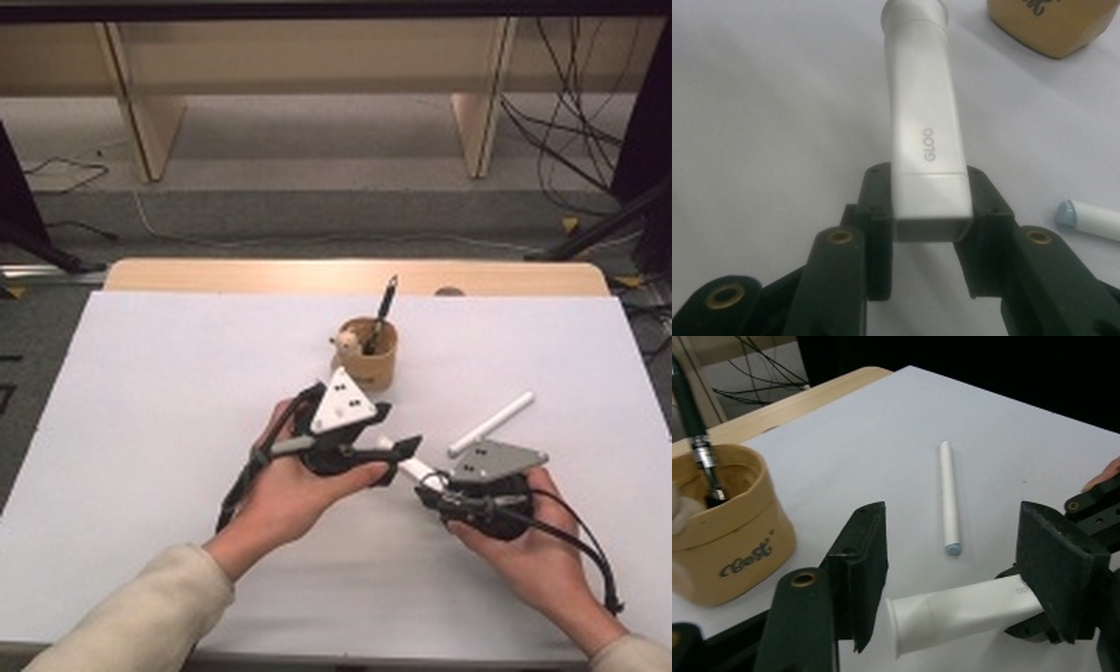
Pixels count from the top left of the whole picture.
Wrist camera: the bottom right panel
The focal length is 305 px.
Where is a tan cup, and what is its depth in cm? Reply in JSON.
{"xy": [715, 536], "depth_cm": 17.0}
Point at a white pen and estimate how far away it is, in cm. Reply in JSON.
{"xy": [950, 496], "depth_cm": 27.2}
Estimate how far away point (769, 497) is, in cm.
19.3
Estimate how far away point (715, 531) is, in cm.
16.8
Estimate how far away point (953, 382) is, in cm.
47.1
